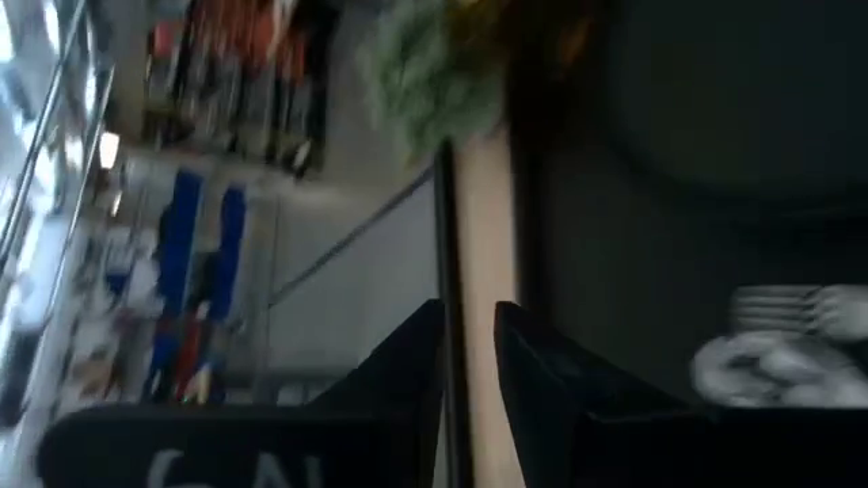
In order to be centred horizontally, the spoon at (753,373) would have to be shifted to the left.
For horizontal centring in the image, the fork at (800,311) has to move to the left.
